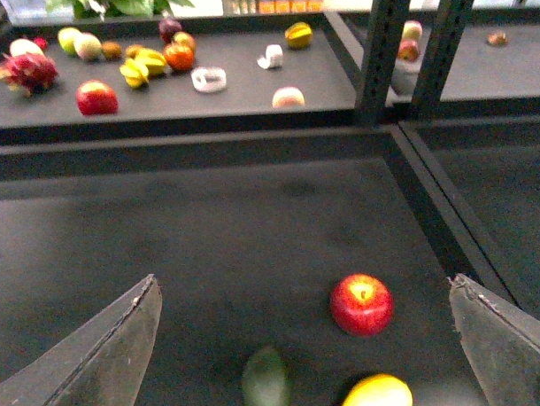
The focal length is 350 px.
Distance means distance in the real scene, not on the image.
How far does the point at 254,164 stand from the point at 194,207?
0.16 m

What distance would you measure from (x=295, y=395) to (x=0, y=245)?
548mm

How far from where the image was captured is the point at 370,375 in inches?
17.20

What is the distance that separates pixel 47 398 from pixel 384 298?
44.4 cm

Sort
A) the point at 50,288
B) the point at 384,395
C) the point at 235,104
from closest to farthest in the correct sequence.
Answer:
the point at 384,395, the point at 50,288, the point at 235,104

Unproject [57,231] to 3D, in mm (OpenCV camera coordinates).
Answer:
(-375, 51, 619)

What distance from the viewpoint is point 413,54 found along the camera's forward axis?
1.07 metres

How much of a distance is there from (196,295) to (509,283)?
1.435ft

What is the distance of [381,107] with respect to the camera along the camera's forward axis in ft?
2.36

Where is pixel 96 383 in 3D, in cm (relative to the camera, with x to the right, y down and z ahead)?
(-3.4, 3.6, 6.9)

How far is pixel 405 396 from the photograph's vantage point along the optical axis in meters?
0.38

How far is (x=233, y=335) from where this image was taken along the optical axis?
0.48 metres

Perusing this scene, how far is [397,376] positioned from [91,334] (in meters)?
0.45

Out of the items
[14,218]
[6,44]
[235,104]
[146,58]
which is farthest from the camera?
[6,44]

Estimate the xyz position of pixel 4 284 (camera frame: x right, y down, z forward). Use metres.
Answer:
(-0.412, 0.127, 0.542)

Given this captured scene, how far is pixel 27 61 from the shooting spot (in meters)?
0.95

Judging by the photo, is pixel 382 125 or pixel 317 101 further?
pixel 317 101

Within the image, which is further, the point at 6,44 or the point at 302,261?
the point at 6,44

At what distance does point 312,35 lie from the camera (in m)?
1.29

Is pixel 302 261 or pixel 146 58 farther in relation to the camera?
pixel 146 58

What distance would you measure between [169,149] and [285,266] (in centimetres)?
33.6

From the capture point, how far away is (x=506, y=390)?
79mm

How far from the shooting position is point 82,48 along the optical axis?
1.12m
